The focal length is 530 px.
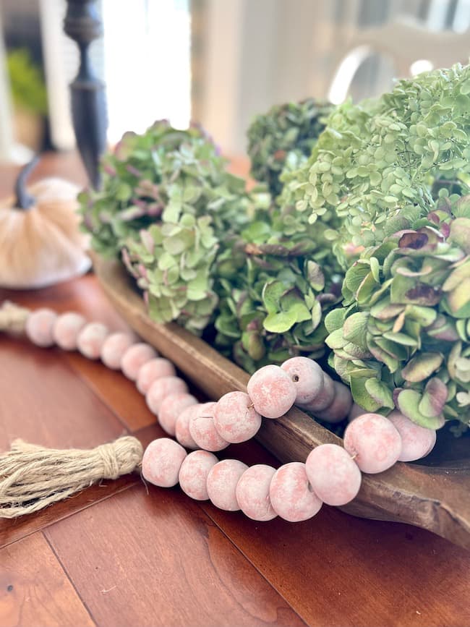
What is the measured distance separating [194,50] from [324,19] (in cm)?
60

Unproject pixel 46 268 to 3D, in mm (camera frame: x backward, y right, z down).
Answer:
(-782, -279, -67)

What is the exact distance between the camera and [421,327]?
0.35 m

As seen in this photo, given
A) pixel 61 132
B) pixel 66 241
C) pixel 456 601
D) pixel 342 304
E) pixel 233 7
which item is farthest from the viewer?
pixel 61 132

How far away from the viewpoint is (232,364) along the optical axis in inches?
18.0

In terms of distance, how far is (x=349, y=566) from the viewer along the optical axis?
38cm

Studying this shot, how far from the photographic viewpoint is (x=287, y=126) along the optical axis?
0.64m

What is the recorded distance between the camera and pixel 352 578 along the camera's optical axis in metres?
0.37

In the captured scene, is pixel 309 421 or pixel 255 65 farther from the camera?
pixel 255 65

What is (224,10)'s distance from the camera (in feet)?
6.63

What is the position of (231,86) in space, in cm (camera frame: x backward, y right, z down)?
(-215, -2, -93)

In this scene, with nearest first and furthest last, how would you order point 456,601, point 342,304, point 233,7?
point 456,601
point 342,304
point 233,7

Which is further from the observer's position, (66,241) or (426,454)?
(66,241)

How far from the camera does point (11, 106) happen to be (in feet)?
7.68

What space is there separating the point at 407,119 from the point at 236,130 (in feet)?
6.39

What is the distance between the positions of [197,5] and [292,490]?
225 centimetres

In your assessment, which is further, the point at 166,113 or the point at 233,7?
the point at 166,113

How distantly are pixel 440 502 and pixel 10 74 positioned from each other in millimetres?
2540

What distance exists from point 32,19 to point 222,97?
987 millimetres

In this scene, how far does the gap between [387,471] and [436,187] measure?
0.92ft

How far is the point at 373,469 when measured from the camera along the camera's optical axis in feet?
1.13

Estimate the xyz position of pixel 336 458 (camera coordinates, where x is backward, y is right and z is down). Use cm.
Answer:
(-34, 7, 9)

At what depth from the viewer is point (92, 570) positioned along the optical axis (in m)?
0.37
